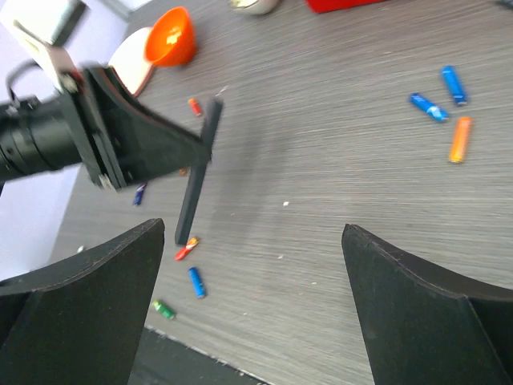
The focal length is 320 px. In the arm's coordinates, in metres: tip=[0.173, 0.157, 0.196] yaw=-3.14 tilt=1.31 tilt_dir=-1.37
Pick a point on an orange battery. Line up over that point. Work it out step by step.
Orange battery: at (462, 132)
Where the gripper would land: (373, 271)
Error right in the picture ≈ 0.094 m
Error up in the picture ≈ 0.110 m
Picture right, in the arm's axes = (cos(yaw), sin(yaw)) = (cos(-3.14), sin(-3.14)) = (-1.000, -0.002)
Picture up, in the arm's axes = (-sin(yaw), cos(yaw)) = (0.002, -1.000)
Move = error right · picture right + error up · picture up = 0.094 · (-1.000, -0.002) + 0.110 · (0.002, -1.000) = (-0.094, -0.110) m
Target = tip + move = (0.173, 0.157) + (-0.094, -0.110) = (0.079, 0.047) m
Length of the move = √((-0.094)² + (-0.110)²) = 0.145 m
Already lined up (within 0.02 m)? 0.145 ≥ 0.02, so no
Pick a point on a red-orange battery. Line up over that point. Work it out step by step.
Red-orange battery: at (195, 106)
Where the gripper would land: (373, 271)
Error right in the picture ≈ -0.249 m
Error up in the picture ≈ 0.280 m
Picture right, in the arm's axes = (cos(yaw), sin(yaw)) = (cos(-3.14), sin(-3.14)) = (-1.000, -0.002)
Picture up, in the arm's axes = (-sin(yaw), cos(yaw)) = (0.002, -1.000)
Move = error right · picture right + error up · picture up = -0.249 · (-1.000, -0.002) + 0.280 · (0.002, -1.000) = (0.250, -0.280) m
Target = tip + move = (0.173, 0.157) + (0.250, -0.280) = (0.423, -0.123) m
Length of the move = √(0.250² + (-0.280)²) = 0.375 m
Already lined up (within 0.02 m)? 0.375 ≥ 0.02, so no
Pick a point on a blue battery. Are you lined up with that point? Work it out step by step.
Blue battery: at (418, 99)
Where the gripper would land: (373, 271)
Error right in the picture ≈ 0.067 m
Error up in the picture ≈ 0.157 m
Picture right, in the arm's axes = (cos(yaw), sin(yaw)) = (cos(-3.14), sin(-3.14)) = (-1.000, -0.002)
Picture up, in the arm's axes = (-sin(yaw), cos(yaw)) = (0.002, -1.000)
Move = error right · picture right + error up · picture up = 0.067 · (-1.000, -0.002) + 0.157 · (0.002, -1.000) = (-0.067, -0.157) m
Target = tip + move = (0.173, 0.157) + (-0.067, -0.157) = (0.106, 0.000) m
Length of the move = √((-0.067)² + (-0.157)²) = 0.171 m
Lined up (within 0.02 m)? 0.171 ≥ 0.02, so no
